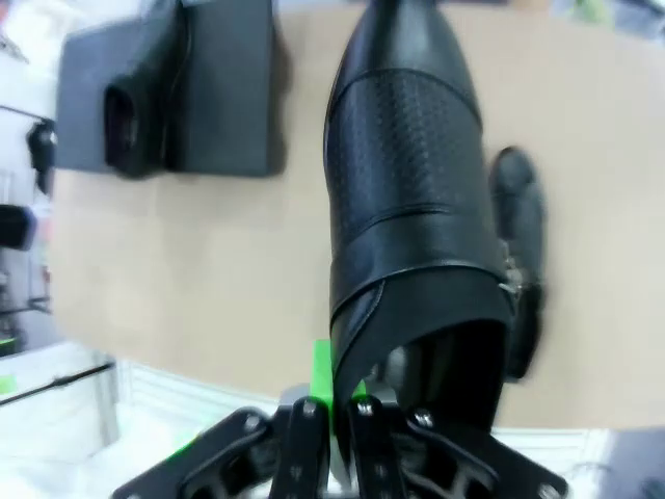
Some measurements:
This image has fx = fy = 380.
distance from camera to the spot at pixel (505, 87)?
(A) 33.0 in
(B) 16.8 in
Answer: (B)
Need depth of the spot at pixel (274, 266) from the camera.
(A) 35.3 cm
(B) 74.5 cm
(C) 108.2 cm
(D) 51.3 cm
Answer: (D)
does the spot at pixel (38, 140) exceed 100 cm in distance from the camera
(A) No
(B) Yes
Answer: (B)
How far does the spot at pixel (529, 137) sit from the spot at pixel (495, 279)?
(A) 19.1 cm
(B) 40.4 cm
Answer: (B)
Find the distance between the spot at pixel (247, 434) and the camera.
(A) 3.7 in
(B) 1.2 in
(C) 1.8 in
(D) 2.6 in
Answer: (A)
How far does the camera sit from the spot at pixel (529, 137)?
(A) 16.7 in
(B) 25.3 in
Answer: (A)
